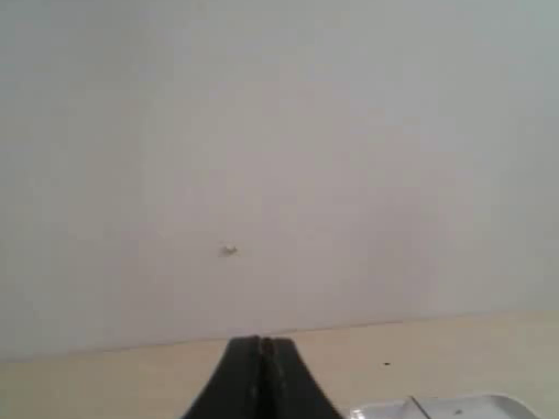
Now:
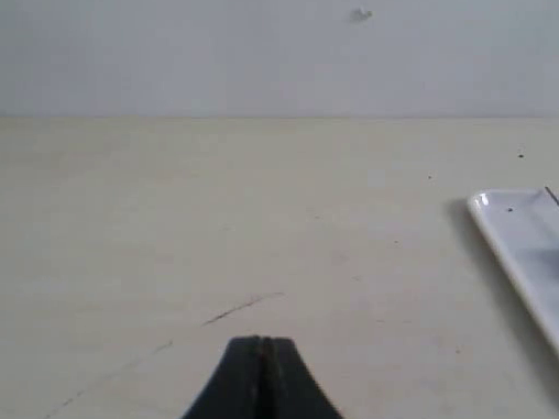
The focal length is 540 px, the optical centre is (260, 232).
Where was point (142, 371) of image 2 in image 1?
out of view
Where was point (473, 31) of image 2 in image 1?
[327, 258]
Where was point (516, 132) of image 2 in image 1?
[380, 340]
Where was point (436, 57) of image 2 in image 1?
[300, 281]
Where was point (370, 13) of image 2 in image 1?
[235, 249]
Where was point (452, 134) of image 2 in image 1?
[326, 348]
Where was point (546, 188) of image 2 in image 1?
[411, 397]
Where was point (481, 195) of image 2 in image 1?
[356, 412]
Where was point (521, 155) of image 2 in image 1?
[386, 363]
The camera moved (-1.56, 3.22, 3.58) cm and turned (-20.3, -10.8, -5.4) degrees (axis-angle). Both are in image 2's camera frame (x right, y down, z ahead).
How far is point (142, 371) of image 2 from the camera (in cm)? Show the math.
In image 1: out of view, so can't triangulate
Depth ≈ 33.4 cm
